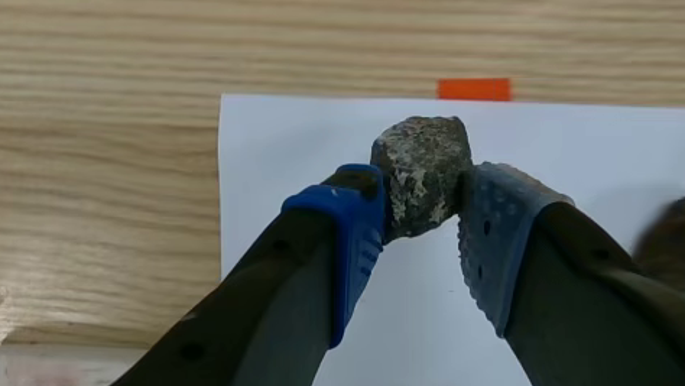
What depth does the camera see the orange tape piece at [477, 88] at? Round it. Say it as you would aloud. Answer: six inches
